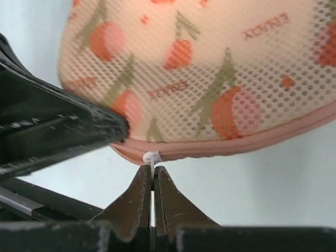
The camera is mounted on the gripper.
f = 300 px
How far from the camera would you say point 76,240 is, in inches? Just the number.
1.3
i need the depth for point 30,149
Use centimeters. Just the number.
16.9
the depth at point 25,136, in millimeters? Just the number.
171
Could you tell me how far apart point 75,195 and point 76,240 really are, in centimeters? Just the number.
33.9
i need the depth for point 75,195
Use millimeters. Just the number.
349
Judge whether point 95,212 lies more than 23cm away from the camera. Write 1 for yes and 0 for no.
1
